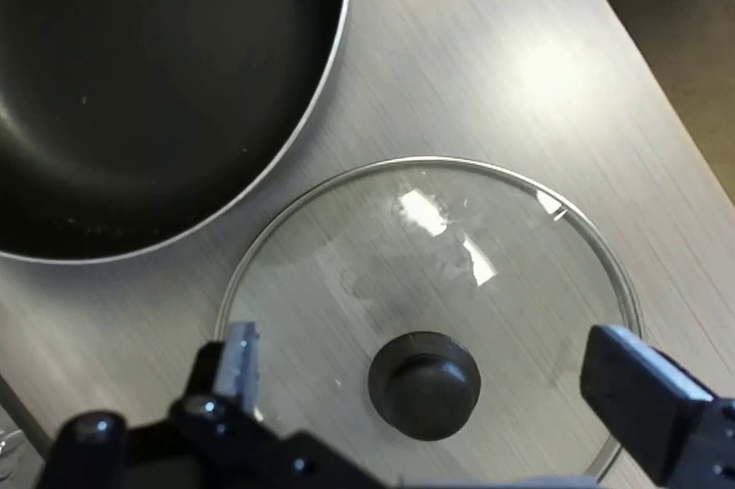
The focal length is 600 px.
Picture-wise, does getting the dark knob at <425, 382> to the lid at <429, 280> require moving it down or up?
up
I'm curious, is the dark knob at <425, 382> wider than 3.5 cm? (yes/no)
yes
